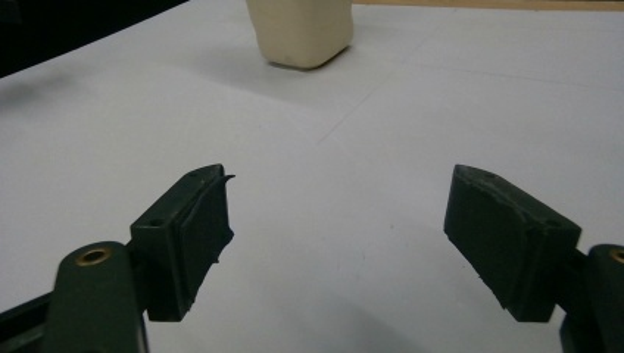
larger camera distance the spot at <443, 153> or the spot at <355, 77>: The spot at <355, 77>
real distance the spot at <526, 133> to the spot at <161, 300>: 214 mm
the spot at <604, 196> z distance from camera: 153 mm
the spot at <161, 300> camera distance: 71 mm
viewer distance to the spot at <526, 133>: 195 mm
camera-to-spot at <479, 318> distance: 124 mm
depth of the spot at <287, 86>: 295 mm
the spot at <604, 196>–the spot at <287, 86> distance: 235 mm
